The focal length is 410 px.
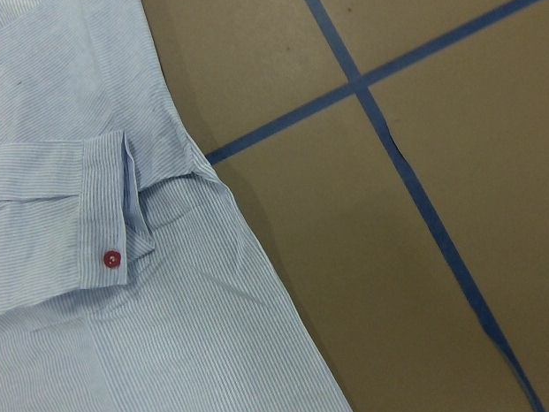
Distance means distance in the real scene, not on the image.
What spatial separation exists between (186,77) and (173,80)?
1.1 centimetres

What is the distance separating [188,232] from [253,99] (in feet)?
0.37

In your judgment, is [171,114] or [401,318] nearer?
[401,318]

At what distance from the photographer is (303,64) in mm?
309

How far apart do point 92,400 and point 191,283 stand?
4.28 inches

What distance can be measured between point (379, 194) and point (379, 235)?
0.03m

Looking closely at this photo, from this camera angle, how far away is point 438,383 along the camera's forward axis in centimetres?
26.3

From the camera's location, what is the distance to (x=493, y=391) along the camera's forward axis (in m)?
0.26

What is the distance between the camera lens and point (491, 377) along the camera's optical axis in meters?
0.26

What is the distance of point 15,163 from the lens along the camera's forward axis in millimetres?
326

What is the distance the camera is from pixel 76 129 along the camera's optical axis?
32.4cm

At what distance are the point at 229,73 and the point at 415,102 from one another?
0.14 metres

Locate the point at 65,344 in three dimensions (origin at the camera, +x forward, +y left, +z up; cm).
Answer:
(30.1, 15.3, -10.2)

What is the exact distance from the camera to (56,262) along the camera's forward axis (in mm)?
302

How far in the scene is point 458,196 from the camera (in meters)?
0.28

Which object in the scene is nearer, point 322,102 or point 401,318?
point 401,318

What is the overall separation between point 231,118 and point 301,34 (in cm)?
8.4

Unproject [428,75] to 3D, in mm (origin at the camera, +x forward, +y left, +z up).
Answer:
(293, -111, 94)

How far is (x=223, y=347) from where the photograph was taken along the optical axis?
28.5 cm

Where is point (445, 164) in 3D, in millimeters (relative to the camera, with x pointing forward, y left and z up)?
(282, -118, 28)

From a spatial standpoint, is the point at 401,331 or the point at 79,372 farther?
the point at 79,372
